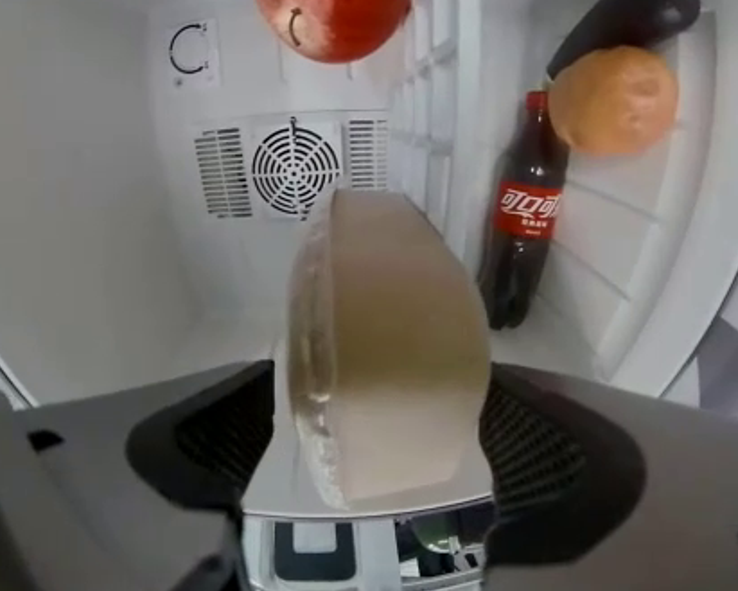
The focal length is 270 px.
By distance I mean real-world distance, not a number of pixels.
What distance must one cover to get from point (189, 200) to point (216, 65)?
0.436ft

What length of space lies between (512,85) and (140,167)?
348mm

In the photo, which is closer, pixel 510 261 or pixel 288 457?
pixel 288 457

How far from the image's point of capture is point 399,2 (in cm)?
7.6

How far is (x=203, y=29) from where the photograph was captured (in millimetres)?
138

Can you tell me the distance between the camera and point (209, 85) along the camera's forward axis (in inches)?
6.68

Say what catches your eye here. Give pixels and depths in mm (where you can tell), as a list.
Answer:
- clear lid [383,335]
- dark eggplant [625,11]
- cola bottle [521,216]: 218 mm
- white mini fridge [67,139]

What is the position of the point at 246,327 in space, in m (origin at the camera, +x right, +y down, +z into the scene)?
(-0.141, 0.041, 0.307)

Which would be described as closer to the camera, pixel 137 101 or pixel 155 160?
pixel 137 101

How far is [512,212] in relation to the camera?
22.1 cm

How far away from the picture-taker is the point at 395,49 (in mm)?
162

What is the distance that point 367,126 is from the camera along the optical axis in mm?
203

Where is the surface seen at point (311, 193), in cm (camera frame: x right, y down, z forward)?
(-5.3, -9.2, 23.1)

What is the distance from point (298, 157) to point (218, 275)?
166 mm

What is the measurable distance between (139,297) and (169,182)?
0.115 m

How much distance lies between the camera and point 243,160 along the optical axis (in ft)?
0.699

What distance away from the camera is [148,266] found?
0.704 feet

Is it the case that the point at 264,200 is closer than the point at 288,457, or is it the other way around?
the point at 288,457
